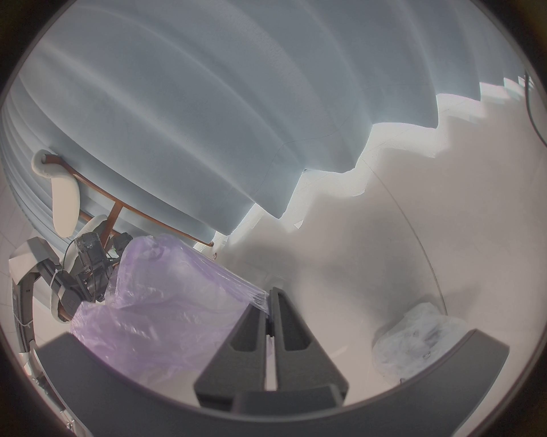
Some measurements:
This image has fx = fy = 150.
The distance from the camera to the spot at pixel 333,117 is 18.3 centimetres.
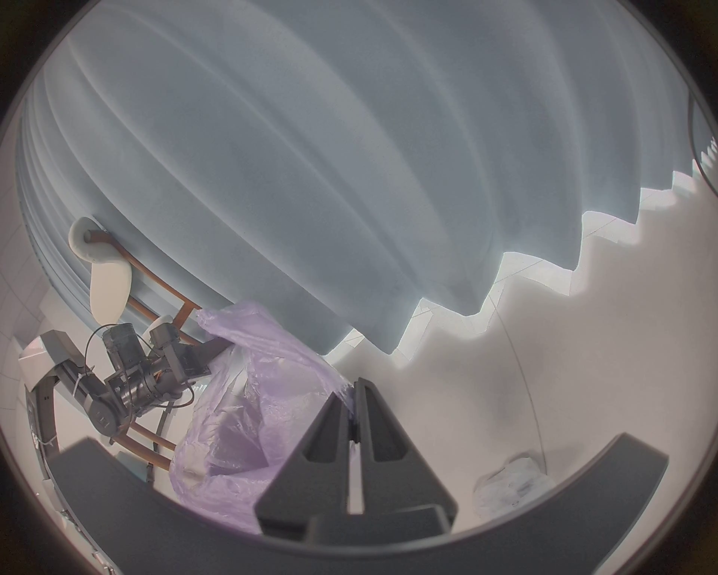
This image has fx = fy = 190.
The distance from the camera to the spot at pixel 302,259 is 25.6 centimetres.
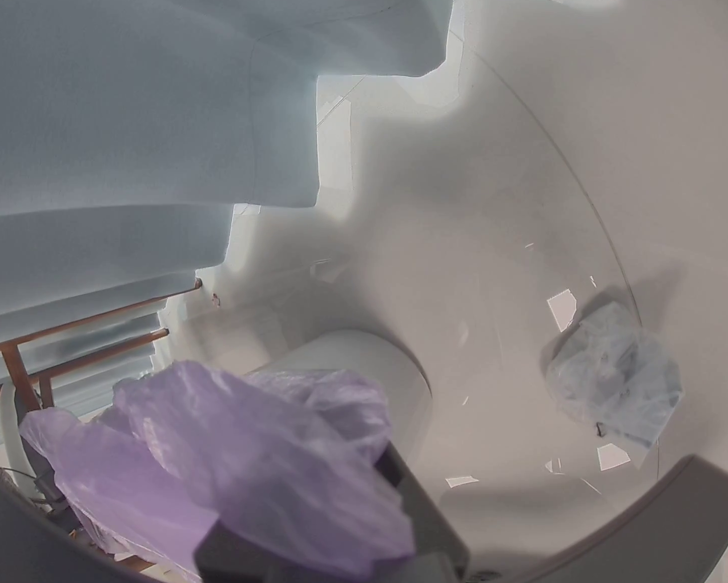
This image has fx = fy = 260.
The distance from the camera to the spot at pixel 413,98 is 21.3 centimetres.
